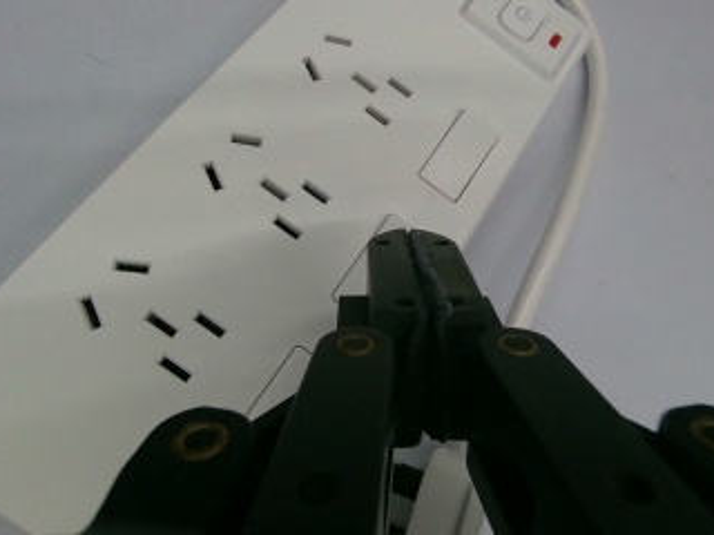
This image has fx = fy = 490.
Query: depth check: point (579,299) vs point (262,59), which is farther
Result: Point (579,299)
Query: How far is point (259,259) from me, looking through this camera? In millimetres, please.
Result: 125 mm
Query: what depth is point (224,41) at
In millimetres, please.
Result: 165 mm
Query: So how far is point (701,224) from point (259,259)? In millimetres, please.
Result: 177 mm
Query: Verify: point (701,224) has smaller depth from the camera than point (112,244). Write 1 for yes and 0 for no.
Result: 0
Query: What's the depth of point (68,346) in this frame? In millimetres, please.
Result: 111 mm
